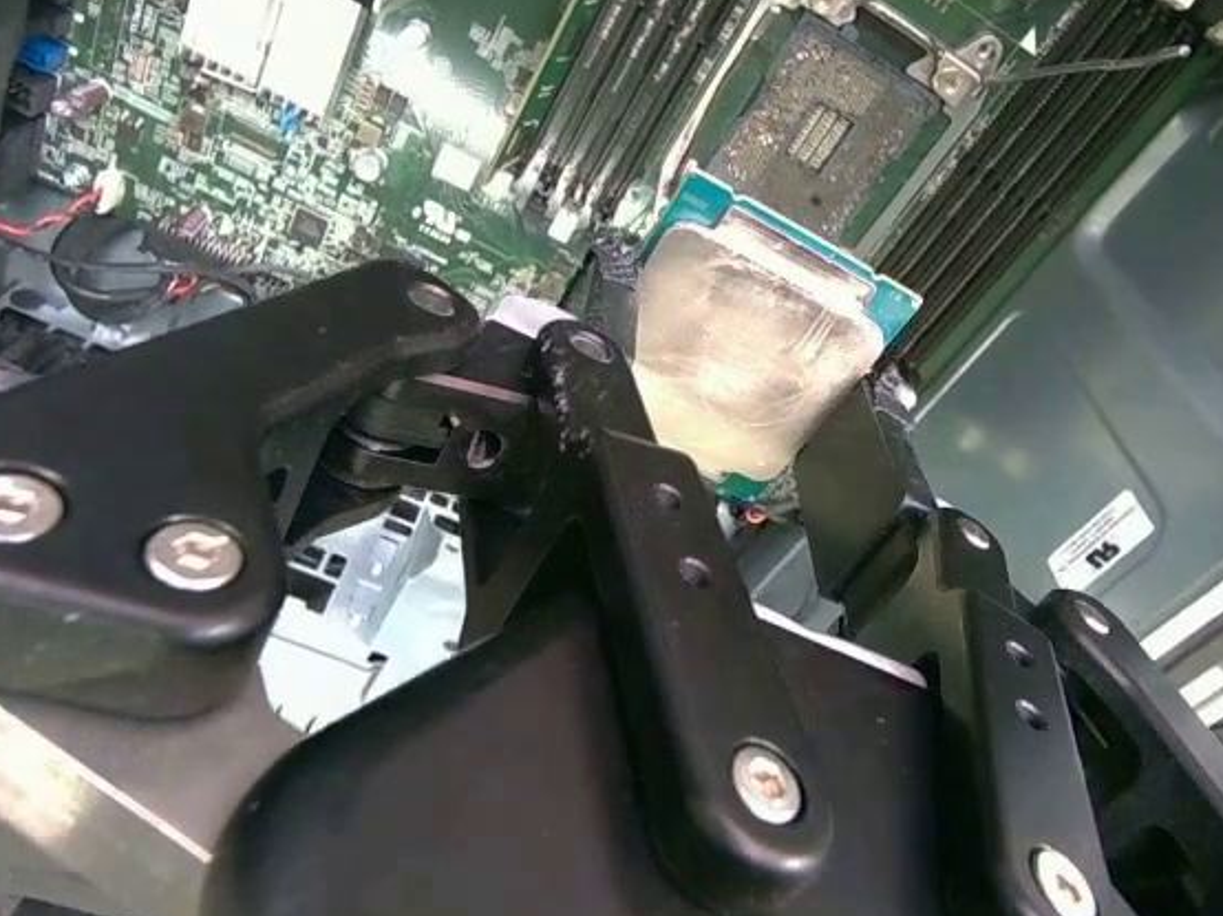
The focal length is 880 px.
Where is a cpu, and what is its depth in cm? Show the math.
Location: (758, 347)
Endpoints: (637, 283), (833, 402)
Span in pixels = √((833 - 637)² + (402 - 283)²) = 229 px
Real span ≈ 4.0 cm
Distance from the camera = focal length · real span / span in pixels = 880 · 4.0 / 229 = 15.4 cm
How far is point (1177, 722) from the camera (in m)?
0.099
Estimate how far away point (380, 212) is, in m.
0.294
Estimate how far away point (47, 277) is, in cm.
29.3
